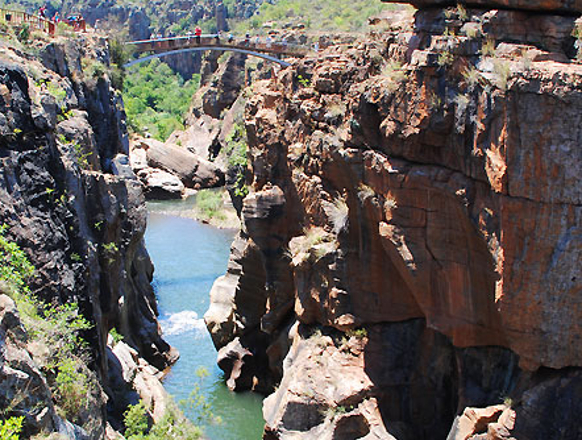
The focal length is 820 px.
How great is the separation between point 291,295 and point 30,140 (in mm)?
10131

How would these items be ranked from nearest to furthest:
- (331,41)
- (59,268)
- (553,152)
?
(553,152) → (59,268) → (331,41)

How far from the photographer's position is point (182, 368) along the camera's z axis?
29573 mm

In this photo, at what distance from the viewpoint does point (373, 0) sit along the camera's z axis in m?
67.6

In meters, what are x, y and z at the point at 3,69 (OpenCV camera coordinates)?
(-6.52, -3.42, 18.53)

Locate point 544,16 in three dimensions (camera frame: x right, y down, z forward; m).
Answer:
(4.97, -3.99, 16.39)

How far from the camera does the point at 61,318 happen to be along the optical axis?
640 inches

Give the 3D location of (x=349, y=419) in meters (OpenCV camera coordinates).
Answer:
(1.39, 4.73, 19.53)

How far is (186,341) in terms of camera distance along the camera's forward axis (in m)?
32.4

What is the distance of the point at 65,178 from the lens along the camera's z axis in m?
19.7

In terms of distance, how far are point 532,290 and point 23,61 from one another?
15.6 meters

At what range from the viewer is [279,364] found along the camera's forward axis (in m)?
25.4

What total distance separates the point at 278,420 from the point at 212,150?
152 ft

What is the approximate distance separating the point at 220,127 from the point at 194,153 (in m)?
4.32

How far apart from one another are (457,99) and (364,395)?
294 inches

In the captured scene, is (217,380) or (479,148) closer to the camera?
(479,148)

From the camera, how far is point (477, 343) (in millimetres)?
17502

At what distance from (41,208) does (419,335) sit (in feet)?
31.0

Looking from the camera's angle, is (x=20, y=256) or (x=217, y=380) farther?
(x=217, y=380)

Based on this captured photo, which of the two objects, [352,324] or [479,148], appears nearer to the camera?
[479,148]

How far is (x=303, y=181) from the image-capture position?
23.8m

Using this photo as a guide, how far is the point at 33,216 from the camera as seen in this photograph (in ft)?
57.9

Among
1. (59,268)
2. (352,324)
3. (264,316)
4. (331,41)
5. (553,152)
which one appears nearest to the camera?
(553,152)
